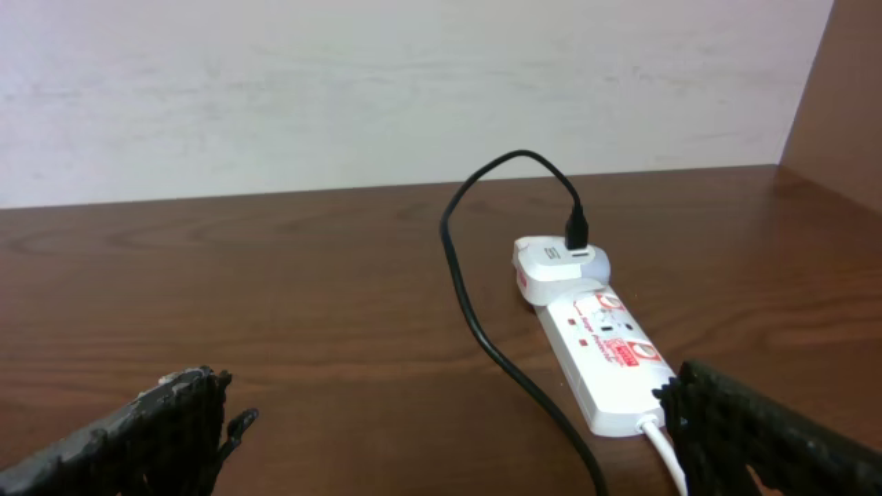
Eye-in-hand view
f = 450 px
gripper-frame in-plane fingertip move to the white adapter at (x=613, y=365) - 11.4 cm right, 12.0 cm down.
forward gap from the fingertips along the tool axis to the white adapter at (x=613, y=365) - 16.1 cm.
